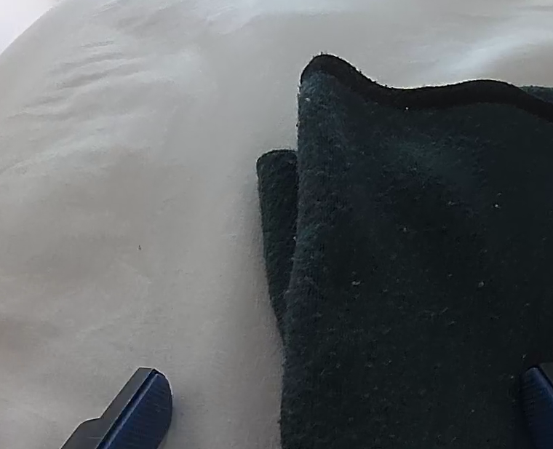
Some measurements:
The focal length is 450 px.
- measured depth of the surface at 367,276: 0.12 meters
- line length the surface at 383,346 to the surface at 315,398: 0.02 meters
- viewer distance to the surface at 47,115: 0.27 meters
- the surface at 383,346 depth: 0.11 meters
- the surface at 460,420 distance from lens: 0.10 meters
- depth reading for the surface at 315,398: 0.10 meters
